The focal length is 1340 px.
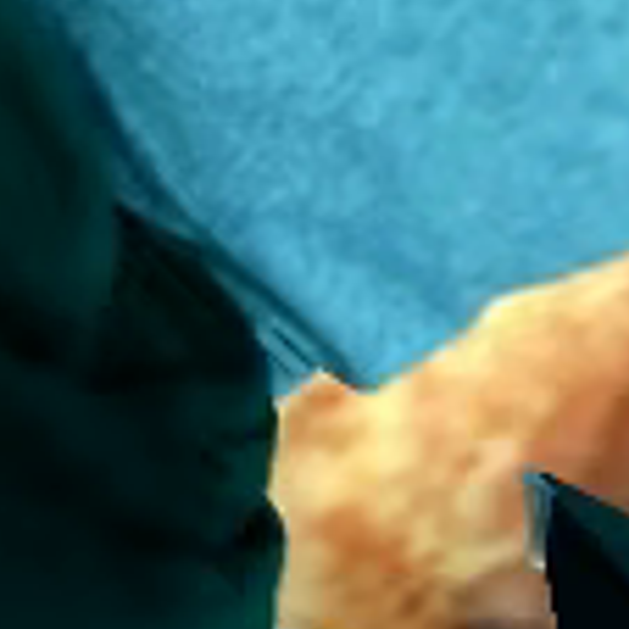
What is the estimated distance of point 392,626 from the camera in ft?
1.022

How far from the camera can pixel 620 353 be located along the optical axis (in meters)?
0.292

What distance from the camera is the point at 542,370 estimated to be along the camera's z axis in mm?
293

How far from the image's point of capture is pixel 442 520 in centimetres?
30.4

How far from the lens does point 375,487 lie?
300 millimetres

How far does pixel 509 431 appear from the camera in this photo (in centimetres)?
29.7

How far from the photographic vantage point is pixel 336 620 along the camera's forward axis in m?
0.310
